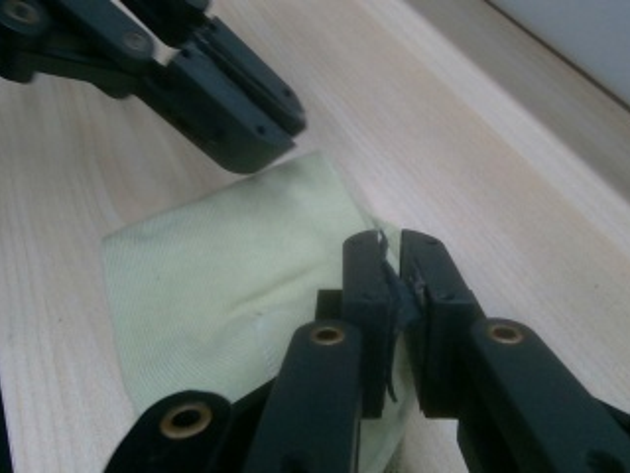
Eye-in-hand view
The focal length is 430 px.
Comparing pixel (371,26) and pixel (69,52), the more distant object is pixel (371,26).
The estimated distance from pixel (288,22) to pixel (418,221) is 13 cm.
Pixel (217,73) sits 12 cm from the camera.
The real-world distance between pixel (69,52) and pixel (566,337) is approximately 15 cm.
